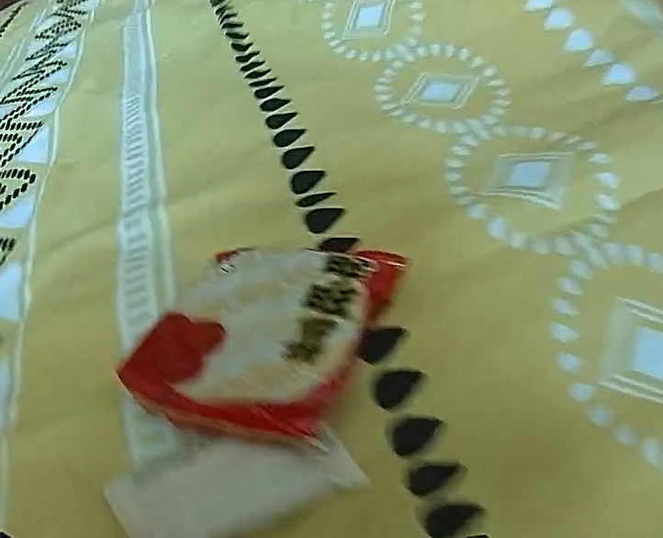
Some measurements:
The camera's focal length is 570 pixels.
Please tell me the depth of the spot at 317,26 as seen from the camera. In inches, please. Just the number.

15.2

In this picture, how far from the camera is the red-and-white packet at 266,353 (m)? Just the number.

0.183

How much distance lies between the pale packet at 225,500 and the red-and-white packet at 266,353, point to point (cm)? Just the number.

5.0

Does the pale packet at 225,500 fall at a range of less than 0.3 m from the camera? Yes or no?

yes

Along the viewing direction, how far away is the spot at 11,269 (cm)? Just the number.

26.9

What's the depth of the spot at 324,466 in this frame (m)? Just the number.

0.164

